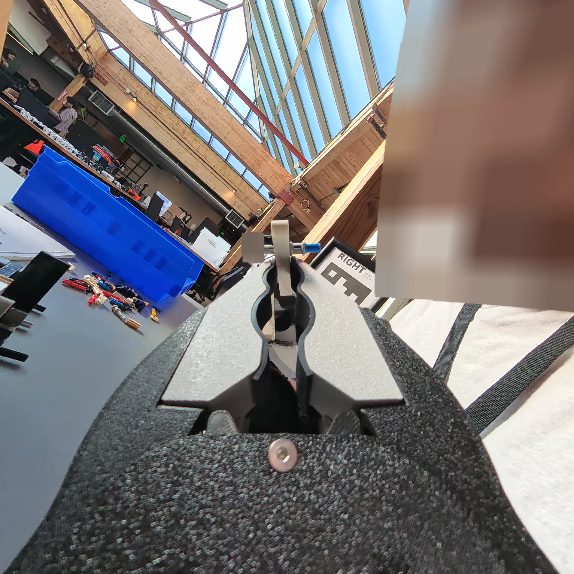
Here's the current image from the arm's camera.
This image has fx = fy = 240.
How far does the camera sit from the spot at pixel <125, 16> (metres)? 4.19
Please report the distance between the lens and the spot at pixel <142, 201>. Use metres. 4.47
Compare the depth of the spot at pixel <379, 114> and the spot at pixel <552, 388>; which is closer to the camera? spot at pixel <552, 388>
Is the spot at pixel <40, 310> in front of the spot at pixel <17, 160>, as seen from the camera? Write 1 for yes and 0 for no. 1
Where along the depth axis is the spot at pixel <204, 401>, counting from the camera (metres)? 0.06
